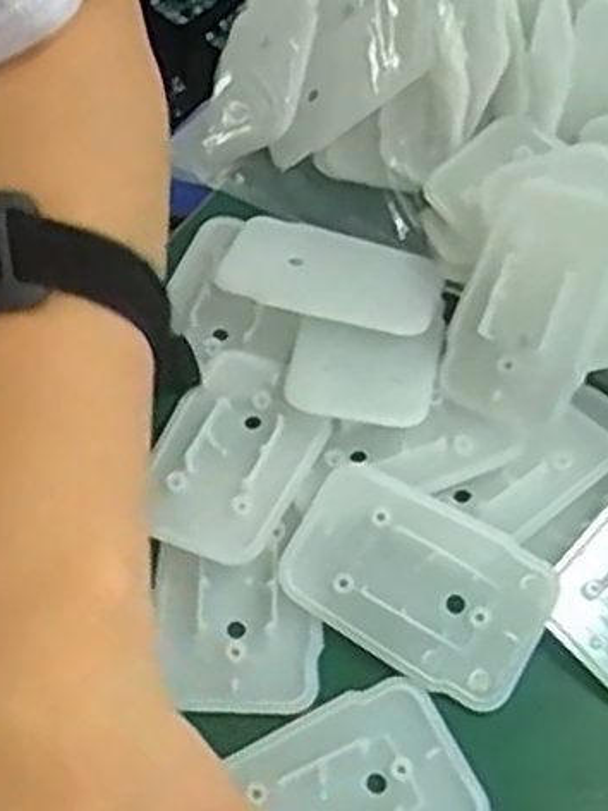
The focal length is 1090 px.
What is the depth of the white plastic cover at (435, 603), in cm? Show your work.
Endpoints: (301, 517), (535, 648)
Actual size ≈ 7.2 cm
Apparent size = sqrt((535 - 301)^2 + (648 - 517)^2) = 268 px
Depth = focal length * actual size / apparent size = 1090 * 7.2 / 268 = 29.3 cm
